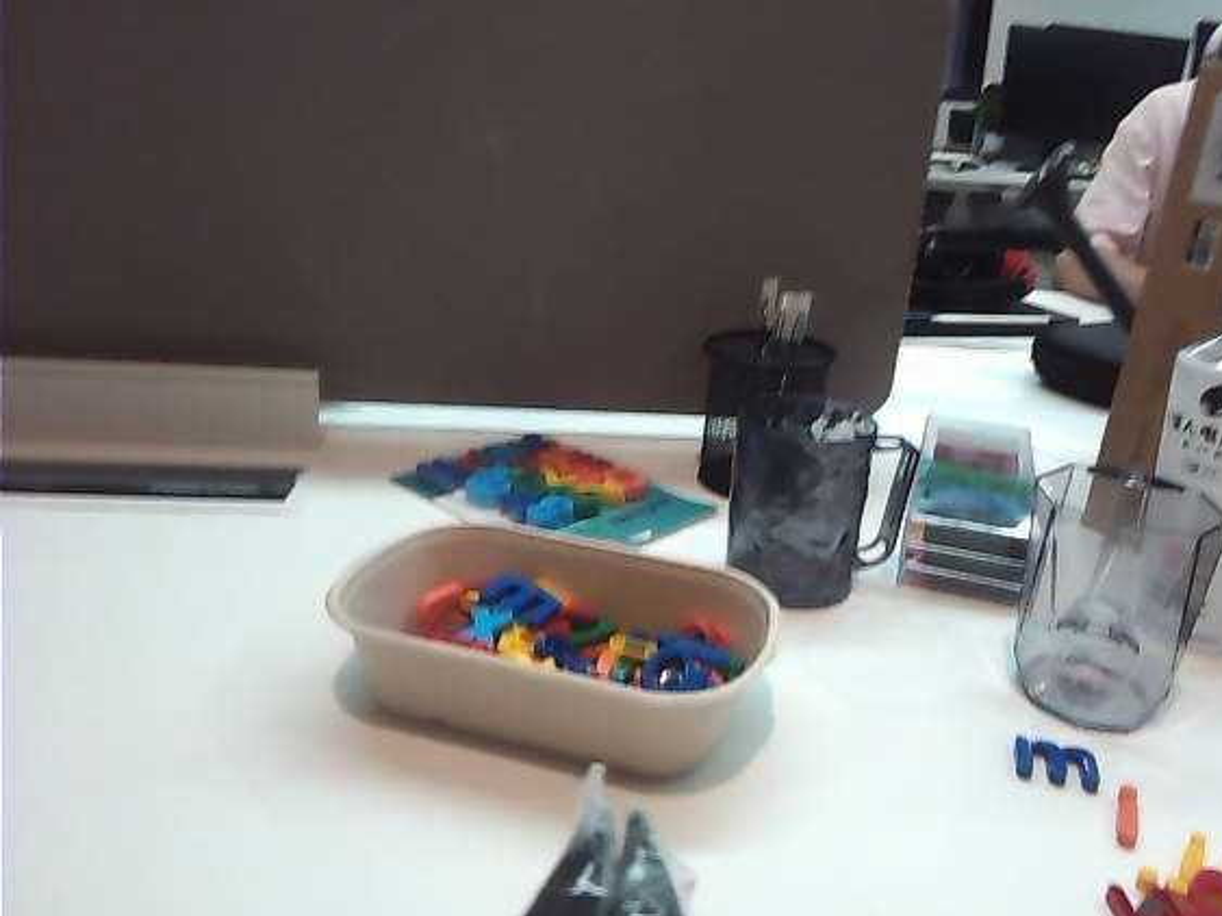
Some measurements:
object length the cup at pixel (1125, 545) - 5 inches
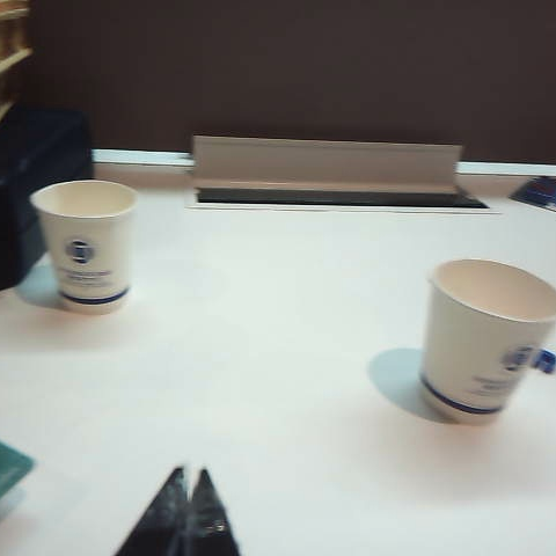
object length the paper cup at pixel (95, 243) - 4 inches
